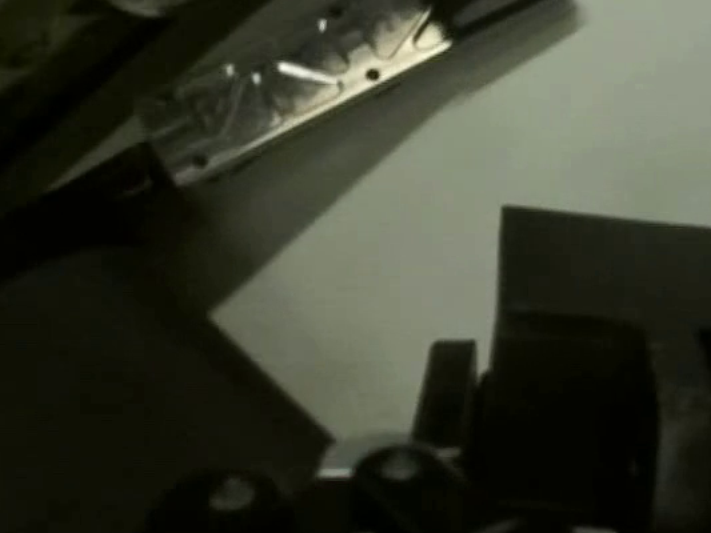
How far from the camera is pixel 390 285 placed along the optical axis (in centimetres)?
20.6

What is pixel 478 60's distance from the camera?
0.678ft

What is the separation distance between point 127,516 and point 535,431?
0.276 ft

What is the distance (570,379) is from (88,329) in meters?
0.096

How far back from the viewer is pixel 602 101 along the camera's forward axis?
0.665 feet

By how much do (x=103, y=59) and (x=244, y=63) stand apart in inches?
1.26

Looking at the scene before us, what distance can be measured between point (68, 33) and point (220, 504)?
4.58 inches

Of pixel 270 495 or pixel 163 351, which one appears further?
pixel 163 351

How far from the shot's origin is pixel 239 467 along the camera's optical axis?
0.181 metres

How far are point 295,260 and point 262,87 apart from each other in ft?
0.118

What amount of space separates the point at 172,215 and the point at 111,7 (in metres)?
0.043

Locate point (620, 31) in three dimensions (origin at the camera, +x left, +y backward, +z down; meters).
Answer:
(-0.057, -0.203, -0.051)

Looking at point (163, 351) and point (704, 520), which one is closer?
point (704, 520)

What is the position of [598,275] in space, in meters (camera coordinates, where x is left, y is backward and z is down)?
(-0.033, -0.131, 0.001)

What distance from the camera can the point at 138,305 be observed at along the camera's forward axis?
188mm

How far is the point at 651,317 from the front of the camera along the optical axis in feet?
0.400

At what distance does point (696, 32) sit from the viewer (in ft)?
0.660

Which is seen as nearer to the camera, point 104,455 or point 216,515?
point 216,515

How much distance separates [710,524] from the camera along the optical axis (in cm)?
10.9

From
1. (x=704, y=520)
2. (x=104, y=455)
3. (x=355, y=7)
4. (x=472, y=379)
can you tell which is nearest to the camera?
(x=704, y=520)

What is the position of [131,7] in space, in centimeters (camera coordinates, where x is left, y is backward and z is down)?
(3.9, -18.3, -4.6)

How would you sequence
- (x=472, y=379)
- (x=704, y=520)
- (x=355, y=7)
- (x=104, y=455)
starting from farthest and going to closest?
(x=355, y=7)
(x=104, y=455)
(x=472, y=379)
(x=704, y=520)

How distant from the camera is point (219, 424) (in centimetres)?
18.3
